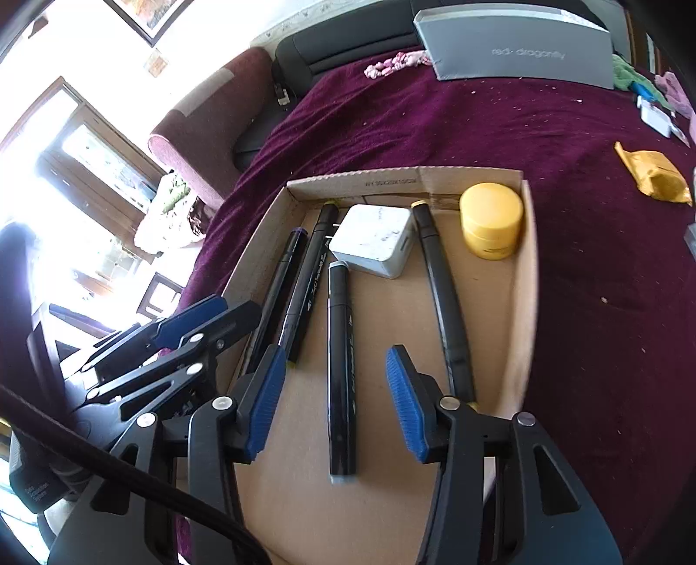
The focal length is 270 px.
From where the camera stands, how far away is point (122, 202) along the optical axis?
2.080 m

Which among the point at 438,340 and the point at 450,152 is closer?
the point at 438,340

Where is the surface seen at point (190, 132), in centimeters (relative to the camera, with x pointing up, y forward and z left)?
(68.4, 92.9, 64.2)

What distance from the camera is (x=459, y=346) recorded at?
0.125m

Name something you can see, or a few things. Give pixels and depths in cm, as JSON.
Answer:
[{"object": "charger", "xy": [374, 246], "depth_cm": 16.7}]

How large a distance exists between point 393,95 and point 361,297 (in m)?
0.297

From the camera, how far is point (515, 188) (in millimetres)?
130

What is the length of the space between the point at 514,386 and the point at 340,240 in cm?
13.9

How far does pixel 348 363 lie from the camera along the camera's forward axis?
15.2cm

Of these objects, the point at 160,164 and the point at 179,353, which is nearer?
the point at 179,353

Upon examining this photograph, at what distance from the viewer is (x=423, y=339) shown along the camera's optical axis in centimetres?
14.9

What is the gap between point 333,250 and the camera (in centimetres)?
18.2

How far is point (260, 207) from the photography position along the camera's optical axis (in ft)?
0.982

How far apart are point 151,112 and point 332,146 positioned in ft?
8.602

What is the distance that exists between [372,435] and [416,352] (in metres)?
0.055

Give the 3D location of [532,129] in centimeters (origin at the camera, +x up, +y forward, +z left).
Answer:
(15.1, 17.2, -19.2)

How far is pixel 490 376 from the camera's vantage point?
4.79 inches
